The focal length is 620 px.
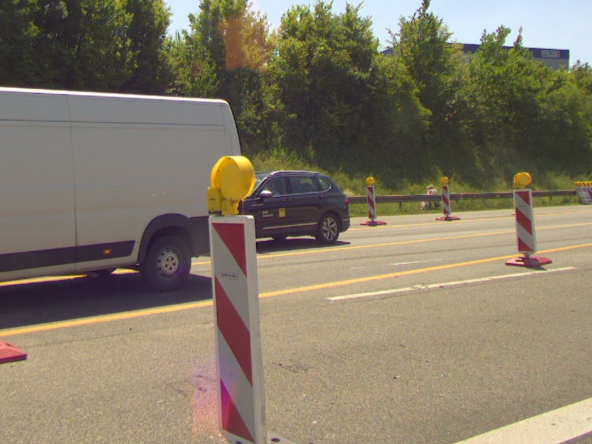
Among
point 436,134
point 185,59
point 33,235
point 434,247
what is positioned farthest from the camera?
point 436,134

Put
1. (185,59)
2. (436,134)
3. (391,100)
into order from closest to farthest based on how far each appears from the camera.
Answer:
(185,59), (391,100), (436,134)

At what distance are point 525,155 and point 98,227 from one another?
42984 mm

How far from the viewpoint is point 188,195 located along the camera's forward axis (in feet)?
26.9

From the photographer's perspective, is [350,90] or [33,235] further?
[350,90]

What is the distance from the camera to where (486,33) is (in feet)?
151

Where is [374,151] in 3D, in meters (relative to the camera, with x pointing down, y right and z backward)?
(-3.99, 4.44, -37.64)

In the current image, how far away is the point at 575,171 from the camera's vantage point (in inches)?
1830

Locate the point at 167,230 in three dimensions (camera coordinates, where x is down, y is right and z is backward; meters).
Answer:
(0.11, -1.64, -7.91)

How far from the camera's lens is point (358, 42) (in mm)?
38380

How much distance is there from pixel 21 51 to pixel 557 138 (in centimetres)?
3753

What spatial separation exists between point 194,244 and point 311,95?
30.3 metres

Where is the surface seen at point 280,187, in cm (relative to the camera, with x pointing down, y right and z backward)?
(-75, -36, -1407)

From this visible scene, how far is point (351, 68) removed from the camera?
36082mm

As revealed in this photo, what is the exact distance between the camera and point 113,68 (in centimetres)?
2690

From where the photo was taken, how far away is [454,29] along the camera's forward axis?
44.2 meters

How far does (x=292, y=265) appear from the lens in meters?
10.5

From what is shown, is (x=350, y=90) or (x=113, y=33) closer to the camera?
(x=113, y=33)

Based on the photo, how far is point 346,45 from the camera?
37.8 m

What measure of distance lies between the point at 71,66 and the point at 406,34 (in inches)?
1107

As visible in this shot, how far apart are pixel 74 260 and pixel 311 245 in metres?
7.50

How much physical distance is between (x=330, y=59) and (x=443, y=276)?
28683 millimetres
